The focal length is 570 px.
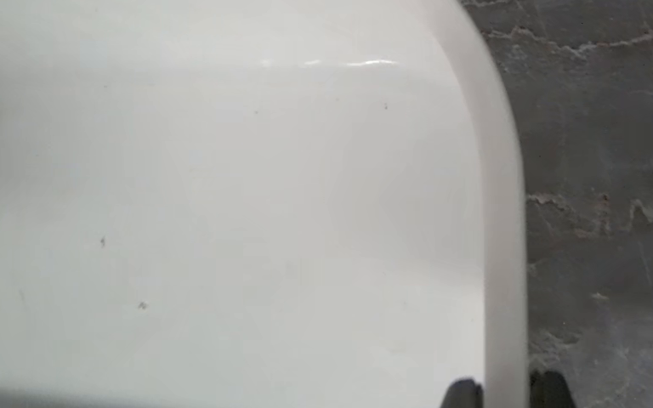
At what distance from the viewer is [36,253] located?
0.213m

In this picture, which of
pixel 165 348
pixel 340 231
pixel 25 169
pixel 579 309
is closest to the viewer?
pixel 579 309

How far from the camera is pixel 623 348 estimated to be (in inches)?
5.15

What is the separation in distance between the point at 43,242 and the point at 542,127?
15.6 cm

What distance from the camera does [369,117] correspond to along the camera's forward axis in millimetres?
160

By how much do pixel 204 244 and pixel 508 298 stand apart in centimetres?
11.5

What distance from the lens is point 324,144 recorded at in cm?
16.7

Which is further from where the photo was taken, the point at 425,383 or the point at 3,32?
the point at 3,32

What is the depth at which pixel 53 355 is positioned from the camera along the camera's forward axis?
0.691 feet

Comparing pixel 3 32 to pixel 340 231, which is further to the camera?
pixel 3 32

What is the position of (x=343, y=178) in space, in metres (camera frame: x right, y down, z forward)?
(0.005, -0.007, 0.165)

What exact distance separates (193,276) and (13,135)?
0.254ft

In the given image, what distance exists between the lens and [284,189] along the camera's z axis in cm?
17.3

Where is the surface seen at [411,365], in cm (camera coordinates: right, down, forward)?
(2.3, 3.9, 15.7)

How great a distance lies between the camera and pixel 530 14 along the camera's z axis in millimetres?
138

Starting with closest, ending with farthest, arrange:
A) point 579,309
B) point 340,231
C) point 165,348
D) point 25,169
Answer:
1. point 579,309
2. point 340,231
3. point 165,348
4. point 25,169

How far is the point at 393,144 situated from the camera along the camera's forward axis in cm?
15.8

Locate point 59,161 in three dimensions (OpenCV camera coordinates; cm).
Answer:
(-7.7, -1.5, 20.9)

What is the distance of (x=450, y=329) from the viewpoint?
5.97 inches

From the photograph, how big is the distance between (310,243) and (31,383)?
9.8 centimetres

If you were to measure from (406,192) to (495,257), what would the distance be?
6.9cm

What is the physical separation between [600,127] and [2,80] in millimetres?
187

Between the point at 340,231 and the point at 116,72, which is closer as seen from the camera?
the point at 340,231
